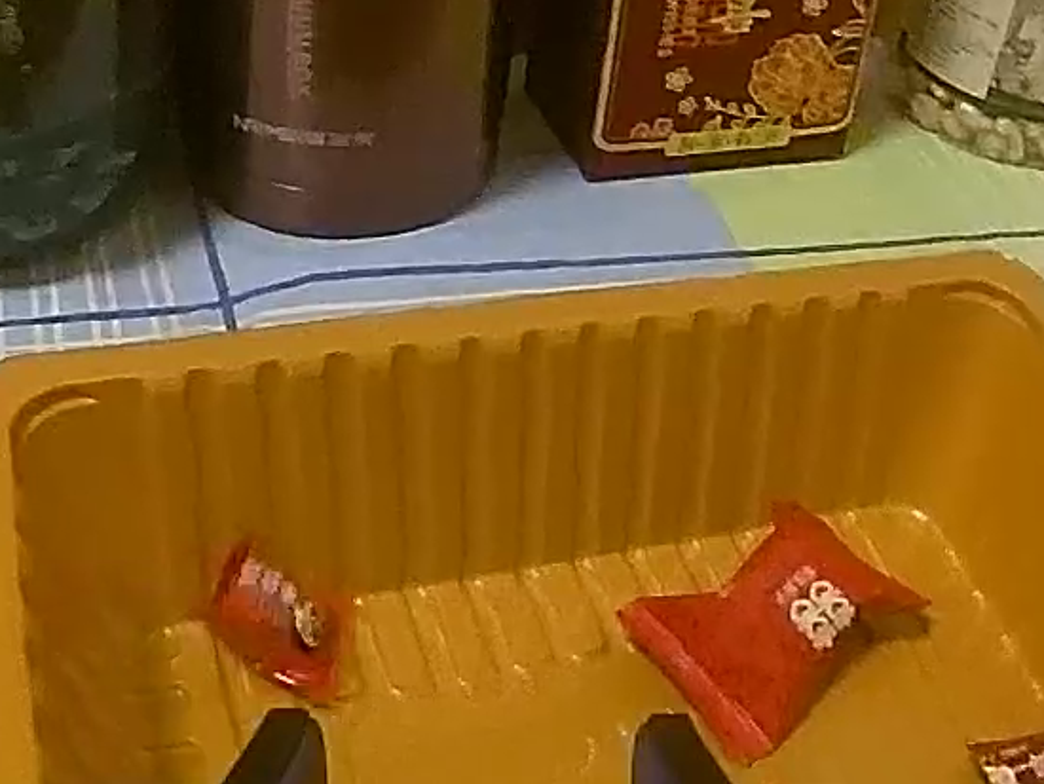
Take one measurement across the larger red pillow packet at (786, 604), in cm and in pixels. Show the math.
True size ~ 5.3 cm
Opposite edges: (680, 694), (852, 549)
Size in pixels = sqrt((852 - 680)**2 + (694 - 549)**2) = 225 px
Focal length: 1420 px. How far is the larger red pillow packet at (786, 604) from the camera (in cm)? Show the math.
Distance from the camera = focal length * true size / size in pixels = 1420 * 5.3 / 225 = 33.4 cm
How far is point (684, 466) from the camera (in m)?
0.350
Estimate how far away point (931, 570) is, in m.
0.361
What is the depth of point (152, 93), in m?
0.417
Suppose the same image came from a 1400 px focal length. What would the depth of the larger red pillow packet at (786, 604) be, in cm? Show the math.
Distance from the camera = focal length * true size / size in pixels = 1400 * 5.3 / 225 = 33.0 cm
